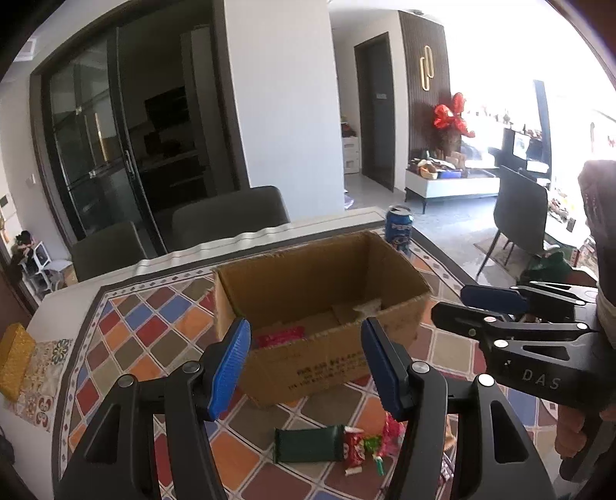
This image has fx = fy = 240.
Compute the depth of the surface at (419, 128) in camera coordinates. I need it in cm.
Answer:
Around 206.9 cm.
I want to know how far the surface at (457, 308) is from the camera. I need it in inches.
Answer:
Around 4.9 in.
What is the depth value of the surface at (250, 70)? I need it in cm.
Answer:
Around 94.9 cm.
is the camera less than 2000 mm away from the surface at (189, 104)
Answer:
Yep.
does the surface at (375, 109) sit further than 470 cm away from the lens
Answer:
Nope.
